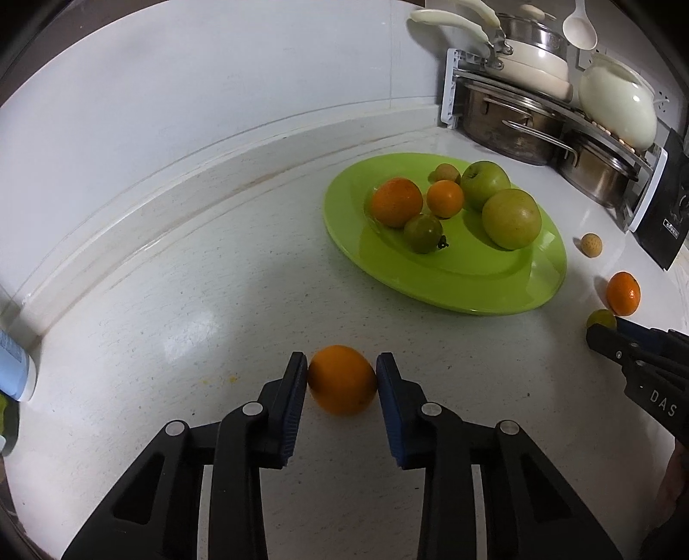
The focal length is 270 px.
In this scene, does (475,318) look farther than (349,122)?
No

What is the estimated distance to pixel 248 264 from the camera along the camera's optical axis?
0.198m

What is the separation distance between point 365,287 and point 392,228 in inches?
2.29

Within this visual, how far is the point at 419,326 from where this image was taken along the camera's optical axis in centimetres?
15.8

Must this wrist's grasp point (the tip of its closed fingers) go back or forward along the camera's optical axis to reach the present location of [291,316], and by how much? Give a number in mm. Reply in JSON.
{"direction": "forward", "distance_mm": 36}

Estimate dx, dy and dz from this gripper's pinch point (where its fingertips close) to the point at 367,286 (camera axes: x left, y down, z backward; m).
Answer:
(-0.018, -0.039, -0.049)

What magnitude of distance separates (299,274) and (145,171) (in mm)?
200

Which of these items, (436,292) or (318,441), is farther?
(436,292)

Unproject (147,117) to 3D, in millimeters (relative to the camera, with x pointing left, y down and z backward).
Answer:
(185, -166, -158)

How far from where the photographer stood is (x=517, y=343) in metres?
0.144

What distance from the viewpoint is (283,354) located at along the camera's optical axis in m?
0.150

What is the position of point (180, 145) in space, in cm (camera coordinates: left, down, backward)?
(16.5, -15.0, -20.3)

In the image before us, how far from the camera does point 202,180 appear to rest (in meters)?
0.233

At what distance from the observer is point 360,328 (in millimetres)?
159

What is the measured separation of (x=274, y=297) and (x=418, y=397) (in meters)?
0.123

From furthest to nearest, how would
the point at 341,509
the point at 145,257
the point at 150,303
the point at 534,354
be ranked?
the point at 145,257 → the point at 150,303 → the point at 534,354 → the point at 341,509

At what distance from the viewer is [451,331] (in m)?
0.155

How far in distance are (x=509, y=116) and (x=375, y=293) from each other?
14.97 inches

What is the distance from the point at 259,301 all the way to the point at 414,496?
0.152 m

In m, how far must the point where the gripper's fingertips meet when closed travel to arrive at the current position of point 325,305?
0.050

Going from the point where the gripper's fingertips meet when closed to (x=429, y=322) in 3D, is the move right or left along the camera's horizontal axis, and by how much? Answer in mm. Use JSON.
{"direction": "right", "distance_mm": 56}

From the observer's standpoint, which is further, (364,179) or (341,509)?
(364,179)

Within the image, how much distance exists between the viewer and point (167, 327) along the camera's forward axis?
0.163 m

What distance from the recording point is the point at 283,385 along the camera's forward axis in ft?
0.289

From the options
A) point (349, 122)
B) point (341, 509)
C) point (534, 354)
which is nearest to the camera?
point (341, 509)

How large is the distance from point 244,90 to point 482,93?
35.7 cm

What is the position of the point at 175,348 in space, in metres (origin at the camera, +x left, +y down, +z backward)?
(0.114, 0.038, -0.153)
